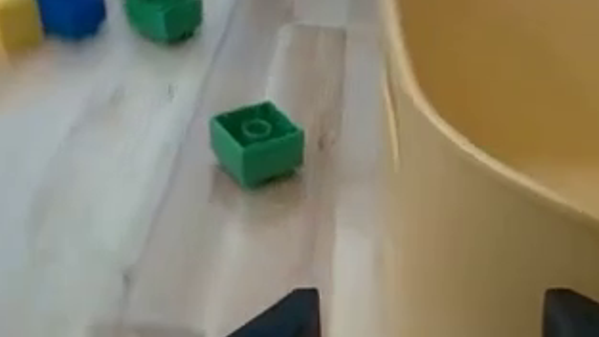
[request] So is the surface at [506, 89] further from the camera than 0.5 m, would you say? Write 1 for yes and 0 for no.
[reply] 0
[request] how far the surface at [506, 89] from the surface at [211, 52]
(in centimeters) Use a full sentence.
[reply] The real-world distance between the surface at [506, 89] and the surface at [211, 52] is approximately 17.1 cm.
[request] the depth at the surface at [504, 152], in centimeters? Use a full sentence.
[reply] The distance from the camera to the surface at [504, 152] is 29.6 cm.
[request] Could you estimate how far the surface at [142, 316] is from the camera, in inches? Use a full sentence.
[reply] The surface at [142, 316] has a depth from the camera of 8.3 in.
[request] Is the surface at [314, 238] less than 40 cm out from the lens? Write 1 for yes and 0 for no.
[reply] 1
